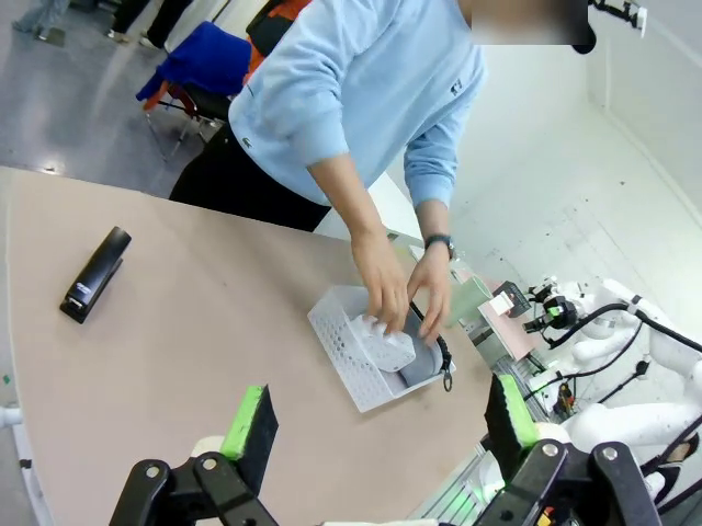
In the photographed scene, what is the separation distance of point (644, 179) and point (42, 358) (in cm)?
365.5

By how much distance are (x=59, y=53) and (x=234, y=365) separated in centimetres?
286.3

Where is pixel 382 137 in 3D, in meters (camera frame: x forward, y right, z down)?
(0.769, 0.062, -0.264)

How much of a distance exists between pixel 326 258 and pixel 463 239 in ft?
9.568

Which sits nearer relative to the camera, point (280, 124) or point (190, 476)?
point (190, 476)

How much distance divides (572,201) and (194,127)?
3.079 metres

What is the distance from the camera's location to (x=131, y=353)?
0.384 m

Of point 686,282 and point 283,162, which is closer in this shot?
point 283,162

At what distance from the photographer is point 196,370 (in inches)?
17.22

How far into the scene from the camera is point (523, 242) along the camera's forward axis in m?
3.221

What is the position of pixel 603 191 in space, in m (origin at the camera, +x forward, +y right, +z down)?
(2.813, 2.101, -0.649)

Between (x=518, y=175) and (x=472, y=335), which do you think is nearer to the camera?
(x=472, y=335)

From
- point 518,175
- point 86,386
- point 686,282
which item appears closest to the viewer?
point 86,386

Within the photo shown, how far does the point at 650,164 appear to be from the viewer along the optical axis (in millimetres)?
2569

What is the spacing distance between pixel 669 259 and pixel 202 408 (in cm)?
336.9

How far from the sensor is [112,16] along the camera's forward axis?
2.858m

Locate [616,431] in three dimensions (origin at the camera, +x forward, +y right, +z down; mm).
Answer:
(728, 618, 377)

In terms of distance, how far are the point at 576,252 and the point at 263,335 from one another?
3.094 meters

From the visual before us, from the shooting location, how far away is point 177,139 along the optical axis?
238.7 centimetres

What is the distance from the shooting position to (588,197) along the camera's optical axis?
2.891 metres

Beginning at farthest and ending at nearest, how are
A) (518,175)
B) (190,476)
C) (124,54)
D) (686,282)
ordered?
(518,175), (124,54), (686,282), (190,476)

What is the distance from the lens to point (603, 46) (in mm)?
2125

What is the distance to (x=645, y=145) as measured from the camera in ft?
8.350
